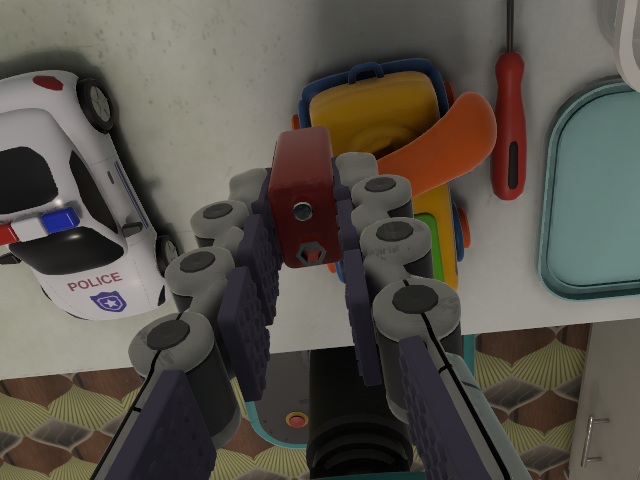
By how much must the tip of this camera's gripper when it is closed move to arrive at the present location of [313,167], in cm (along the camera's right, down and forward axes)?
(0.2, -1.5, -0.2)

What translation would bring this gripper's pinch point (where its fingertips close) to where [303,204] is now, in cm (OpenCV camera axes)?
(-0.1, -0.5, -1.0)

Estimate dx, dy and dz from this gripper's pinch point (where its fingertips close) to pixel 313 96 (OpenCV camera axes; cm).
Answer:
(0.0, -6.7, 12.0)

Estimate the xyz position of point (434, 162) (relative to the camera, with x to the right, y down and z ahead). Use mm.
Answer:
(45, -31, 216)

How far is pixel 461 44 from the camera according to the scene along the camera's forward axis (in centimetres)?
27.0

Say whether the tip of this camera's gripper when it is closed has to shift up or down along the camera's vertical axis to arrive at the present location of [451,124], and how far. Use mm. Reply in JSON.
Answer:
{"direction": "up", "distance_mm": 41}

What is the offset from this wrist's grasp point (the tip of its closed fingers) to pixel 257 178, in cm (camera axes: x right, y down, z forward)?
(-1.4, -1.3, 0.3)

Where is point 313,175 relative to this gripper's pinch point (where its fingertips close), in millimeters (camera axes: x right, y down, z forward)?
(2, -13, -6)

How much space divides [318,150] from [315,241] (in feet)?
0.098

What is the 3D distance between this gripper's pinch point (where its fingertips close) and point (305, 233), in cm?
0.3

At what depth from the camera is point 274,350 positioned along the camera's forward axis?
0.371 metres

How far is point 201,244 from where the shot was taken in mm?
136

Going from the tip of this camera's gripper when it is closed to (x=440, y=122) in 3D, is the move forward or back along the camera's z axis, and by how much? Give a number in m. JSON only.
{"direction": "forward", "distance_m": 0.069}

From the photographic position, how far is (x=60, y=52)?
0.895 feet

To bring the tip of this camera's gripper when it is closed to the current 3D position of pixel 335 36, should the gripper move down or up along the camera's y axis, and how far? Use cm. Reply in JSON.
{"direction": "up", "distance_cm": 9.6}

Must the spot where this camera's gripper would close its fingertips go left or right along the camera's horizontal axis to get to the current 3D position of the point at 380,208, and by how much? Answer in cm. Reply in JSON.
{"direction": "right", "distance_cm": 1.8}

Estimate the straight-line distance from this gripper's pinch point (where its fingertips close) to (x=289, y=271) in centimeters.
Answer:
19.1

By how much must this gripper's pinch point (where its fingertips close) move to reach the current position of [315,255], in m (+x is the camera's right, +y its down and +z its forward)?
(0.002, 0.009, 0.002)
